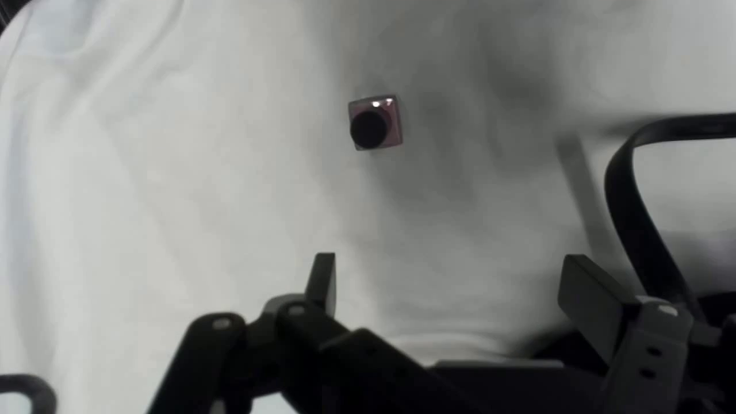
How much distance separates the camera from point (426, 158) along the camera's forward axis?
10.67 inches

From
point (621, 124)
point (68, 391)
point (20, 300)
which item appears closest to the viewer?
point (621, 124)

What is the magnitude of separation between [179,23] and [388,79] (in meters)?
0.135

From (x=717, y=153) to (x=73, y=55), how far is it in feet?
1.331

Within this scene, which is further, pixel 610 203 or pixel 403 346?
pixel 403 346

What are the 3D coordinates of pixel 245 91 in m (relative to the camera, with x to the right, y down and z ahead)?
(-0.081, -0.076, 0.272)

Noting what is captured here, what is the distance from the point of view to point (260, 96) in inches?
10.71

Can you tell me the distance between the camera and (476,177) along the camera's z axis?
0.889 feet

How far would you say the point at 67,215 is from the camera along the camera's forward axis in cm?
30.8

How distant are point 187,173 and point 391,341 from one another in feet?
0.614

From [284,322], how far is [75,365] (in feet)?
1.106

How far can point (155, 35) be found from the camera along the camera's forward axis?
0.267m

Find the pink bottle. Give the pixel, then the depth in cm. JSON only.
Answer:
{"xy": [375, 123], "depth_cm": 21.5}

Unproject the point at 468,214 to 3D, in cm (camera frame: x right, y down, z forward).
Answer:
(6.4, 0.3, 27.8)

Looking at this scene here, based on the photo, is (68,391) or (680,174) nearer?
(680,174)

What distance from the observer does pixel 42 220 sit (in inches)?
12.17

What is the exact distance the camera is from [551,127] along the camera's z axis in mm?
258

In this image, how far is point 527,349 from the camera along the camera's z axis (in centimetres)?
29.7
